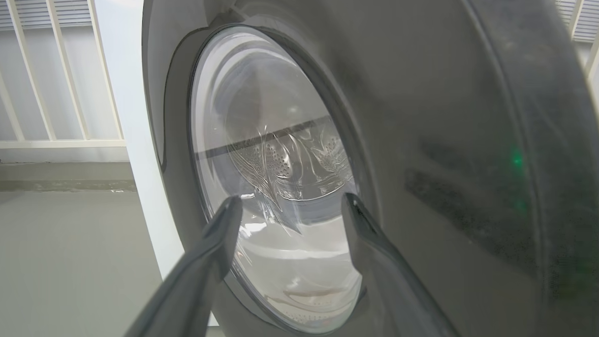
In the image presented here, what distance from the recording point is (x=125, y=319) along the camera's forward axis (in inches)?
23.24

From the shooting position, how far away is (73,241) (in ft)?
2.790

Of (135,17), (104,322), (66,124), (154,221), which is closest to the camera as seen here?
(135,17)

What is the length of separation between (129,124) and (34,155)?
1.478 meters

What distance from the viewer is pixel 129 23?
1.092 ft

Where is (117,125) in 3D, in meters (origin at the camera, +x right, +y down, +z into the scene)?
(-0.905, -0.210, 1.208)

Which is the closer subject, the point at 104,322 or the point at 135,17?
the point at 135,17

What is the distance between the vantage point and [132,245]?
84.1cm

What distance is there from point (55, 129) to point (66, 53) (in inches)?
15.95

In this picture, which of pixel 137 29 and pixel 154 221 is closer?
pixel 137 29

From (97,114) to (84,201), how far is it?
0.427m

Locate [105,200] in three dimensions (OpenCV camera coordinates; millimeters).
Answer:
(-883, 145, 1118)

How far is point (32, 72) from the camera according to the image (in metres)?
1.074

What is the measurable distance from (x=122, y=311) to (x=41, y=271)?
35.1 cm

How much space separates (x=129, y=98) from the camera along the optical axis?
0.367 m

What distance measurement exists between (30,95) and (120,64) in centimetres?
131.4

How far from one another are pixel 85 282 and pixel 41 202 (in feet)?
2.286

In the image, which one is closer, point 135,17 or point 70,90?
point 135,17

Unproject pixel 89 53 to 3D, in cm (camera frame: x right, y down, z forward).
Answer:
(-96.1, -52.4, 107.6)

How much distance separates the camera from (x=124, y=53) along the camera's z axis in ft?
1.131

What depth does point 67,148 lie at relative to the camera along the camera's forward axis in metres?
1.286

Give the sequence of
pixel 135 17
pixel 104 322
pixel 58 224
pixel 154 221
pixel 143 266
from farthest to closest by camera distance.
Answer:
1. pixel 58 224
2. pixel 143 266
3. pixel 104 322
4. pixel 154 221
5. pixel 135 17

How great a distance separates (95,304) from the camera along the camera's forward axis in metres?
0.631
